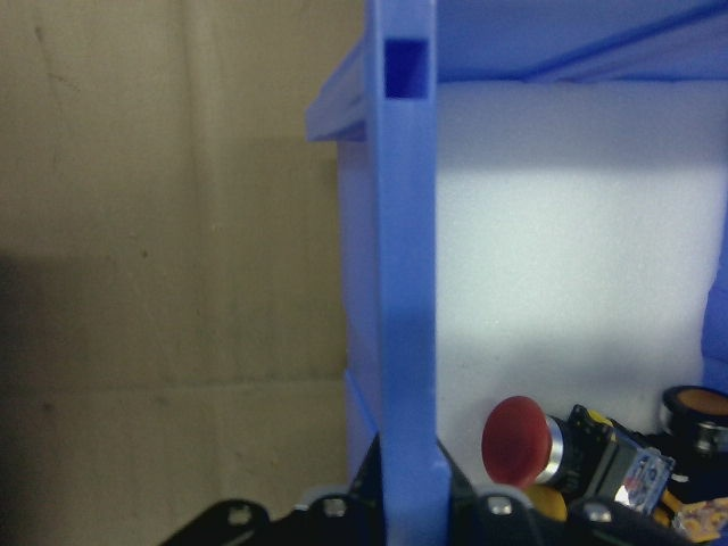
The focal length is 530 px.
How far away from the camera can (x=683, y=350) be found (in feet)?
0.92

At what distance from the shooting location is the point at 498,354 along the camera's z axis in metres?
0.27

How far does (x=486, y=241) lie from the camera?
0.26 m

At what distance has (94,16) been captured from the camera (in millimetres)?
248

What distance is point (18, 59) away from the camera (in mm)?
247

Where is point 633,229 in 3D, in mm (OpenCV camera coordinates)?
(134, -22, 266)

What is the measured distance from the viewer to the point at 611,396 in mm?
277

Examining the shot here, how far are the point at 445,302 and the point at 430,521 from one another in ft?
0.51

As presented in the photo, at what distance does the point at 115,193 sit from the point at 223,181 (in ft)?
0.17

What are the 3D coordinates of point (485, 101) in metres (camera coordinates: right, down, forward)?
(0.053, -0.078, 0.242)

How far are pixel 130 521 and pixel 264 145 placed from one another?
221 mm

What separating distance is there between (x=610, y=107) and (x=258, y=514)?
0.23 m

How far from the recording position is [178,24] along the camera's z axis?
0.828 feet

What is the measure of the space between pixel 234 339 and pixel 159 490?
97 millimetres

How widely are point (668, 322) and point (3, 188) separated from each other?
1.126 ft

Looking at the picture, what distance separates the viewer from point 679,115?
25.6cm

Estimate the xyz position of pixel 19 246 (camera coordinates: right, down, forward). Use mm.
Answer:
(-174, -13, 261)

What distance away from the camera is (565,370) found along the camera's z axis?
0.888ft
